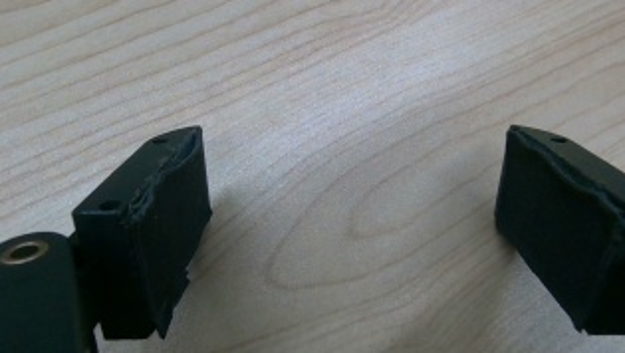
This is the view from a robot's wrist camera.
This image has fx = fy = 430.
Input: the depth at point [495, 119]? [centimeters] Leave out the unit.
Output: 11.4
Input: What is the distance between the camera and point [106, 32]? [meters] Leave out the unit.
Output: 0.129
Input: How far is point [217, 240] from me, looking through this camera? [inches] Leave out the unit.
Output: 4.0
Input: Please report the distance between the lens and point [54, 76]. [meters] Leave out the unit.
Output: 0.122
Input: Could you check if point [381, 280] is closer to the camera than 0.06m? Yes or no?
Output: no
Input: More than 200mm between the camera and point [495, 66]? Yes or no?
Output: no
